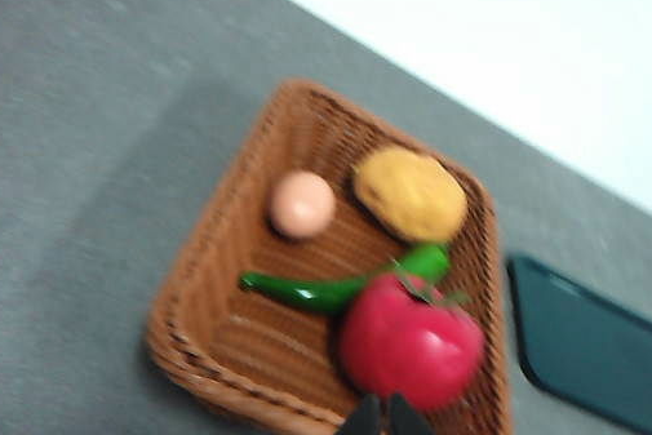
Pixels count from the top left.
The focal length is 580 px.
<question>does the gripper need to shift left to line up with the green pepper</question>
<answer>Yes.</answer>
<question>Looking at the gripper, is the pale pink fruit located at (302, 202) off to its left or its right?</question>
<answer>Left.</answer>
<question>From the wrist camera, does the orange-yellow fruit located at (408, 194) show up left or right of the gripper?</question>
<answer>Right.</answer>
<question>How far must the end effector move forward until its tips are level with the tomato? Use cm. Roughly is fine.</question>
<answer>Around 16cm.</answer>
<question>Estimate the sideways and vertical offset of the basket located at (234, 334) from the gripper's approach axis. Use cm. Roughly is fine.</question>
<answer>9cm left and 8cm down.</answer>
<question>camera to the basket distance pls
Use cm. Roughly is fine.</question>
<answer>Around 33cm.</answer>
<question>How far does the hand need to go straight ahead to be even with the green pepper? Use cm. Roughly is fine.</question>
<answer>Around 24cm.</answer>
